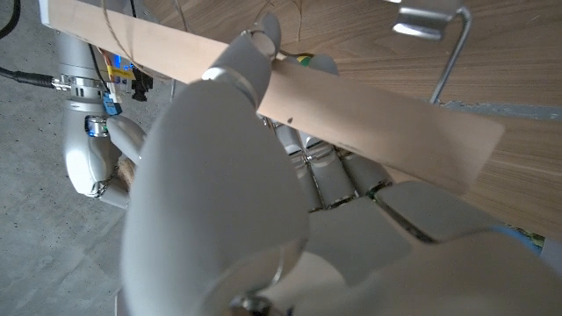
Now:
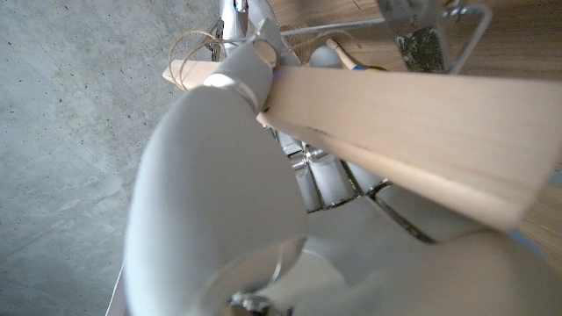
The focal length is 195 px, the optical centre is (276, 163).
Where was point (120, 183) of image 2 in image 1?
[82, 250]
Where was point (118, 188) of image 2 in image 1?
[81, 256]
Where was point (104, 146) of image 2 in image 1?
[46, 219]
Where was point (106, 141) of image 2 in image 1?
[48, 213]
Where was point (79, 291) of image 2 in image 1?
out of view
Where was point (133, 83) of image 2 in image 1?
[60, 139]
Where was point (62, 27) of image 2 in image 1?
out of view
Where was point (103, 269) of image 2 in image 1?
out of view
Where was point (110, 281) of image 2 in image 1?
out of view
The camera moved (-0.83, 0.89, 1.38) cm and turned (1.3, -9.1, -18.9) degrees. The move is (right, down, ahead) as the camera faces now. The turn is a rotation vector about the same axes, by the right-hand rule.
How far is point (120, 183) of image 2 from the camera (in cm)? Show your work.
Match in image 1: (82, 250)
Lens distortion: small, but non-square pixels can throw off triangulation
Depth ≈ 85.6 cm
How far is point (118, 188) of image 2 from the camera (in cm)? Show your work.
Match in image 1: (81, 256)
Lens distortion: small, but non-square pixels can throw off triangulation
Depth ≈ 85.9 cm
